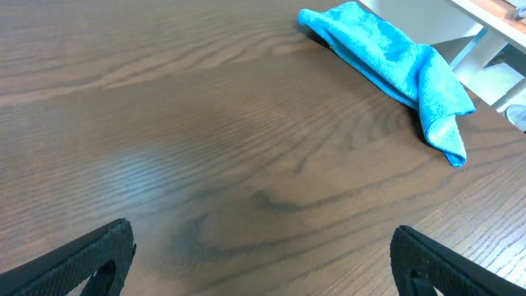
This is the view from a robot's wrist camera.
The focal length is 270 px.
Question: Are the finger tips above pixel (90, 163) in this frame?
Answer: no

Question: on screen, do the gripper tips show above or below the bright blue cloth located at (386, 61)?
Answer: below

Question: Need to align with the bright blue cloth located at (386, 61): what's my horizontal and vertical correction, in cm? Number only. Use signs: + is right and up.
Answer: [17, 3]

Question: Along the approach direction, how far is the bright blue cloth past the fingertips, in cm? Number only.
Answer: 31

